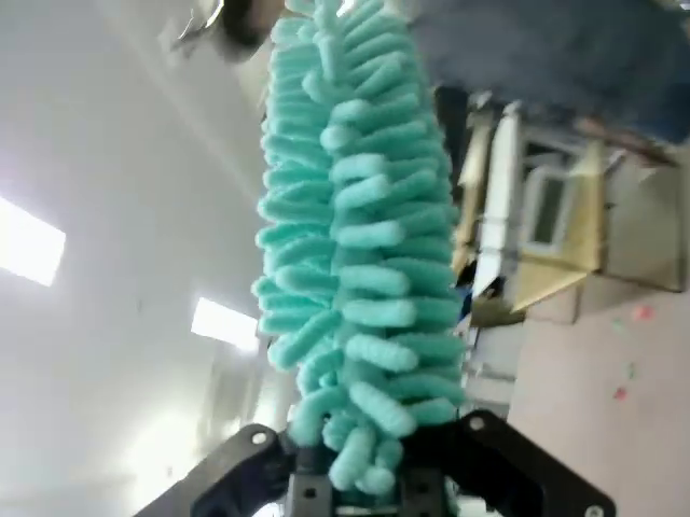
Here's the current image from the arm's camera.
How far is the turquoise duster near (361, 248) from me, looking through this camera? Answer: Approximately 10.7 centimetres
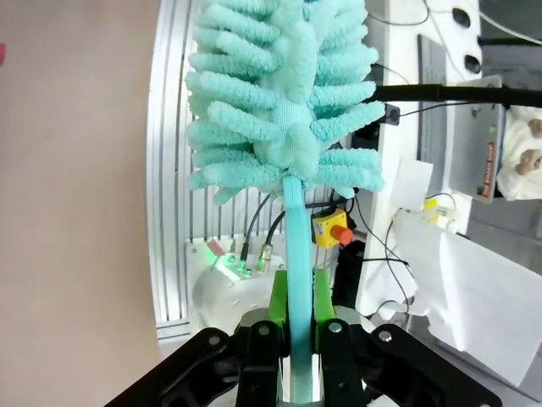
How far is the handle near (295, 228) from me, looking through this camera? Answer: Approximately 11.1 centimetres
